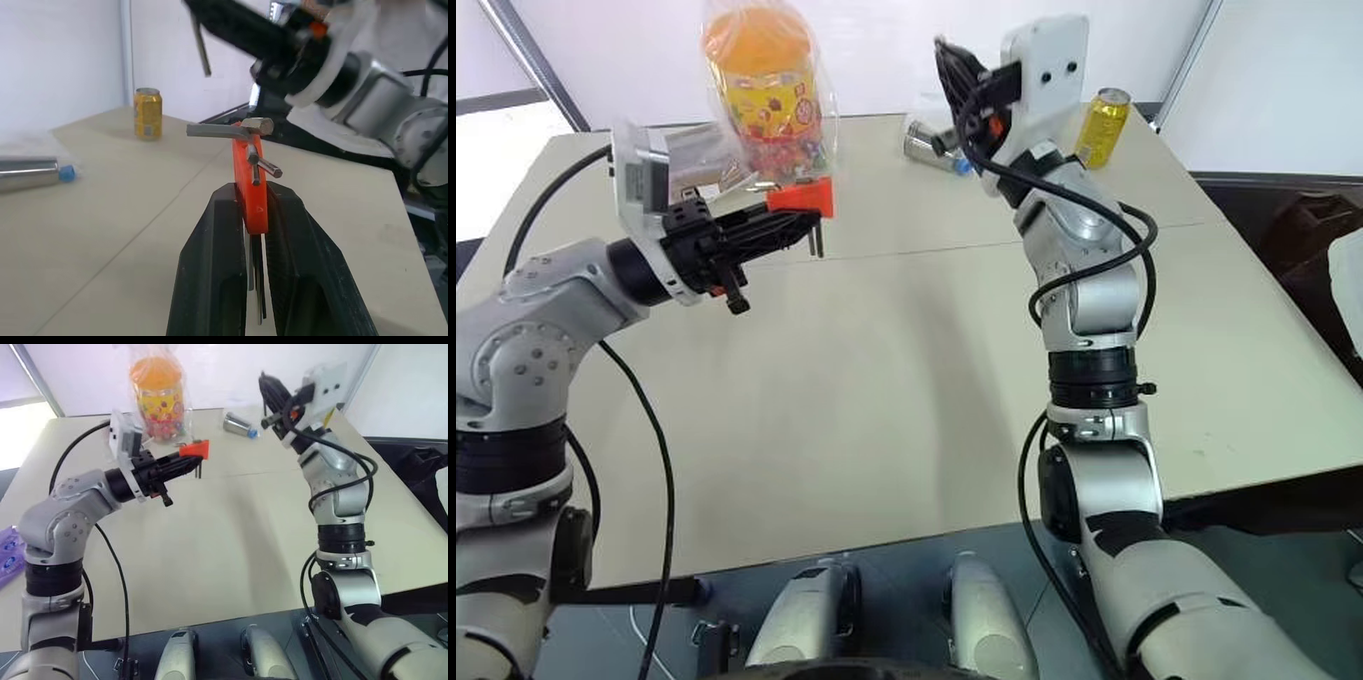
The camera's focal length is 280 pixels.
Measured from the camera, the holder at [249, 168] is 3.1 in away.
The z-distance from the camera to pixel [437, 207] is 9.1 in.
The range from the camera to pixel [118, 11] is 36.8 in.
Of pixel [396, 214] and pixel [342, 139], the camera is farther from pixel [342, 139].
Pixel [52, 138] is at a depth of 20.4 in.
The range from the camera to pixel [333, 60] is 7.3 in.
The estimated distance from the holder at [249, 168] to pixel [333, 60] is 5.7 in.
